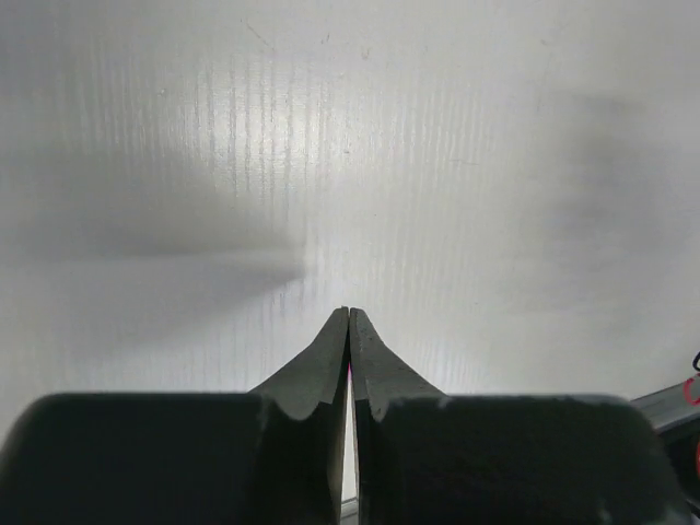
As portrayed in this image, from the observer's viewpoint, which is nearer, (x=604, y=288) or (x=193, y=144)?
(x=193, y=144)

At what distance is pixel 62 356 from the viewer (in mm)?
148

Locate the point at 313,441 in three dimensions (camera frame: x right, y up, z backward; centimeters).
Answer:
(-0.2, -1.9, -4.6)

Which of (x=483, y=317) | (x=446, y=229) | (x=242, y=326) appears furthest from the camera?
(x=483, y=317)

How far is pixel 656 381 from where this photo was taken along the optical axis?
325 mm

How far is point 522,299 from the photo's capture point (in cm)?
22.7

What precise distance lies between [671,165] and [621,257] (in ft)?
0.191

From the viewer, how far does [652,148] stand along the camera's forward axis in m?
0.227

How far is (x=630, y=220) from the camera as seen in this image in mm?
239

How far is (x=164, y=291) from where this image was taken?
154 mm

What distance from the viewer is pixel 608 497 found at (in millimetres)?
28

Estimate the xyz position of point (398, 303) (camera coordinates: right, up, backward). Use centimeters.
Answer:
(2.9, -1.5, -19.6)

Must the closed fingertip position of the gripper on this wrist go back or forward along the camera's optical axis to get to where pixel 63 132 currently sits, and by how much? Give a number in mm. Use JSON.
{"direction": "back", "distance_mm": 23}

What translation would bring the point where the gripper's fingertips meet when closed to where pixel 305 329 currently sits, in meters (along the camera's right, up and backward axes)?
(-0.011, -0.008, -0.032)

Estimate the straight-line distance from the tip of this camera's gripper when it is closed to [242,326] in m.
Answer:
0.041

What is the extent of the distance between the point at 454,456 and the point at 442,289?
17.8 centimetres

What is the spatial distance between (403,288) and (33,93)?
0.485 ft

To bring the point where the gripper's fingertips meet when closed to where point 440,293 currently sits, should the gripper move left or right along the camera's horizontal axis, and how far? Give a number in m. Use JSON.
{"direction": "right", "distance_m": 0.051}

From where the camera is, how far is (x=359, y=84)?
155mm

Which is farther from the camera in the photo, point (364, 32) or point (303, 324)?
point (303, 324)

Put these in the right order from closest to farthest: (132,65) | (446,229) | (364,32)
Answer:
(132,65) < (364,32) < (446,229)

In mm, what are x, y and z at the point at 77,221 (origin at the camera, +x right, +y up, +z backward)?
(-82, 16, -136)

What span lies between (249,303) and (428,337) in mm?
92

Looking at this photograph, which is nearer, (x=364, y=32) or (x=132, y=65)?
(x=132, y=65)

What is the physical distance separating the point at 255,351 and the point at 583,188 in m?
0.184

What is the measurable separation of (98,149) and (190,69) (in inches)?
1.48

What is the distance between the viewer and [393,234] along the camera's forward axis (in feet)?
0.598
